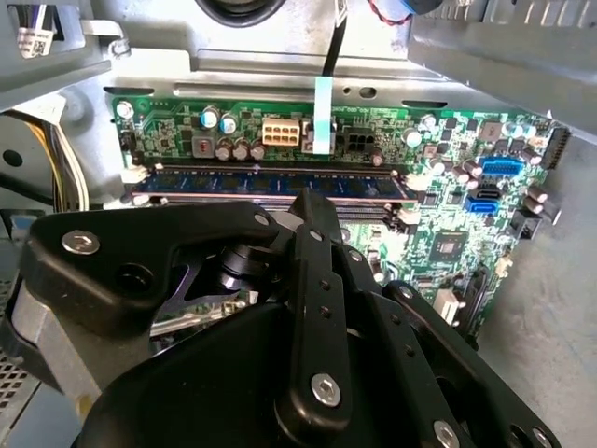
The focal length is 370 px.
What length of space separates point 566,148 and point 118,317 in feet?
0.787

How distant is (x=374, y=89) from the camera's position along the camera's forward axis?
201 millimetres

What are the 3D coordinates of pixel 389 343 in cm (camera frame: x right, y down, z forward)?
(2.0, 2.7, 8.1)

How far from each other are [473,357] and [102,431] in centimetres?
8.8

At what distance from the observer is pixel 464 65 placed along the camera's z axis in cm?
13.3

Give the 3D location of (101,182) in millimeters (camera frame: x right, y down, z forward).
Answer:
(-115, -24, 216)

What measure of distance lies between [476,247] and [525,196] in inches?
1.71

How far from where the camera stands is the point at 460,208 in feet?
0.747

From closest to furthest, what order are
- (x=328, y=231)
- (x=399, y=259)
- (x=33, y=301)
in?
(x=33, y=301)
(x=328, y=231)
(x=399, y=259)

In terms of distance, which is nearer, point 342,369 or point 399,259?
point 342,369

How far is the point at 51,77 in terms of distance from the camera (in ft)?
0.429

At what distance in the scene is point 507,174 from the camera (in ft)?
0.697

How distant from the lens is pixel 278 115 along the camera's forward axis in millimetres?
191

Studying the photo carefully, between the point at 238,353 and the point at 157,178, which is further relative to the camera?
the point at 157,178

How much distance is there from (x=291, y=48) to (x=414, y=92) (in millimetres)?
70

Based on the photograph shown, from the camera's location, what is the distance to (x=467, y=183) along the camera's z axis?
0.208 metres

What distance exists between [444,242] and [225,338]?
0.655 feet

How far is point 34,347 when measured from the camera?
6.9cm

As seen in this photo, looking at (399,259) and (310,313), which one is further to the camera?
(399,259)

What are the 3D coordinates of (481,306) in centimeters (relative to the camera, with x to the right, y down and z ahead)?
(13.6, 6.2, 27.1)

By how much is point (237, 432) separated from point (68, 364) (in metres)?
0.031

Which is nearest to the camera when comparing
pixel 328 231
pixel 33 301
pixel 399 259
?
pixel 33 301

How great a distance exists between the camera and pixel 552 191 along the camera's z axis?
8.51 inches
